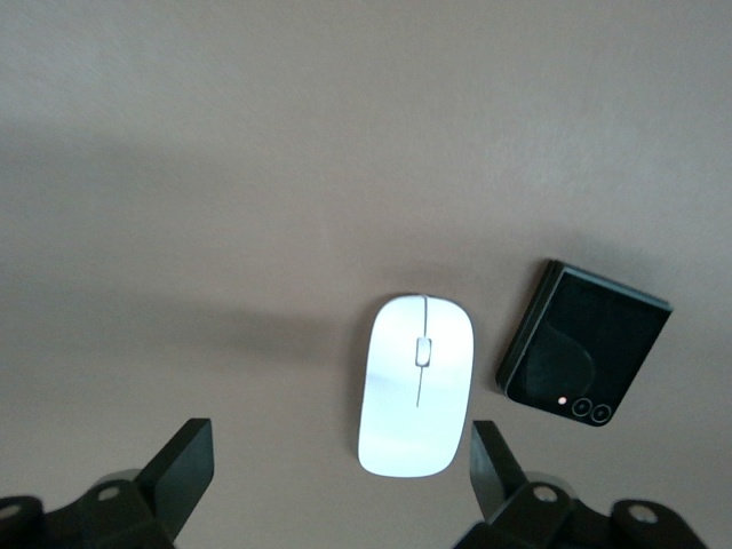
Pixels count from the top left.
<question>Width of the mouse @ (420, 345) please. Give it in millimetres.</question>
<answer>Side to side, the width of the mouse @ (420, 345) is about 56 mm.</answer>
<question>Work out how far the mouse @ (420, 345) is from the camera's viewpoint. Give it in millimetres.</question>
<answer>Looking through the camera, the mouse @ (420, 345) is about 232 mm away.</answer>
